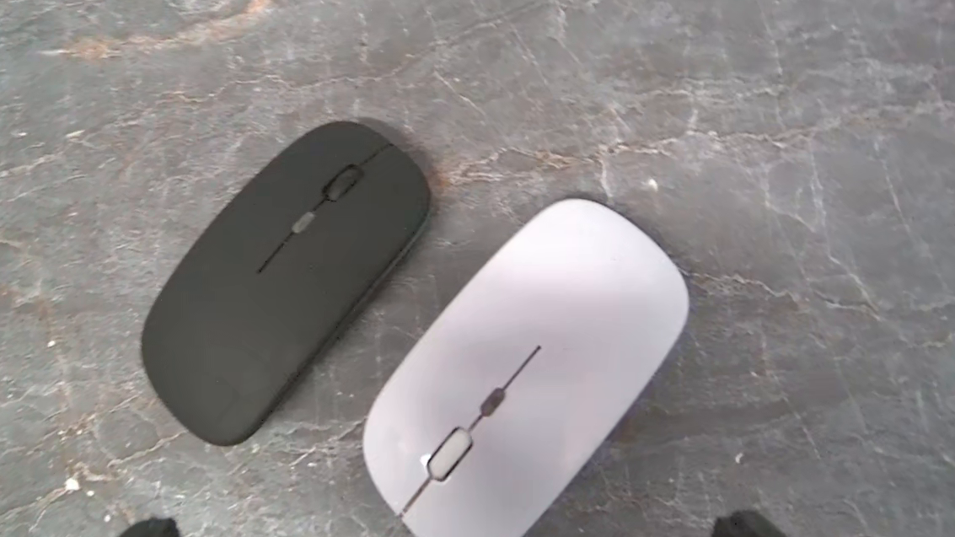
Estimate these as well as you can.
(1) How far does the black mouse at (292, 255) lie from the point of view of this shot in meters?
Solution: 0.181 metres
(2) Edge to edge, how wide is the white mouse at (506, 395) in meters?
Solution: 0.057 metres
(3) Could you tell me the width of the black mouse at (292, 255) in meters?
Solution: 0.058 metres
